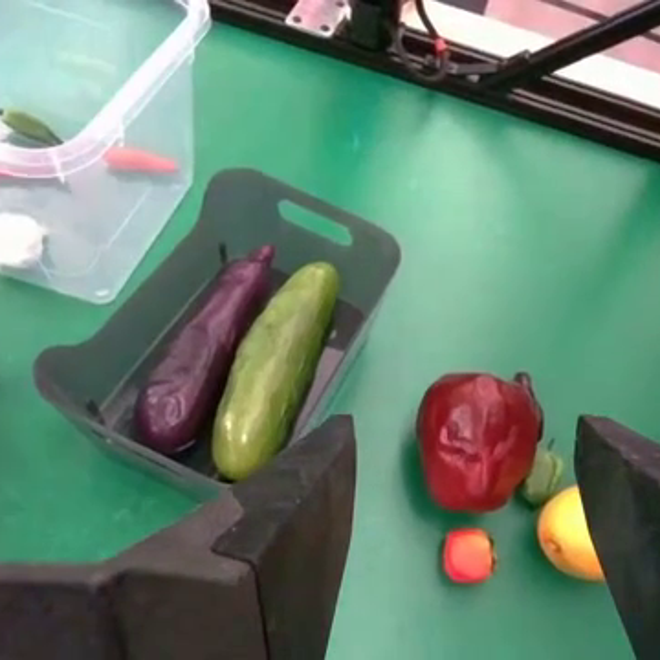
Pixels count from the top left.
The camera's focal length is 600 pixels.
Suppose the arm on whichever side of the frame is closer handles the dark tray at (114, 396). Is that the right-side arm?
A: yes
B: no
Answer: B
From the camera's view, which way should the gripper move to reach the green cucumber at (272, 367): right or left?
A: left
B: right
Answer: A
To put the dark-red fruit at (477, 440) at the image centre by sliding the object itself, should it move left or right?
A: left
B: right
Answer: A
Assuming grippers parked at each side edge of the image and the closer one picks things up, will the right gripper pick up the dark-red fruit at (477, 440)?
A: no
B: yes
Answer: B
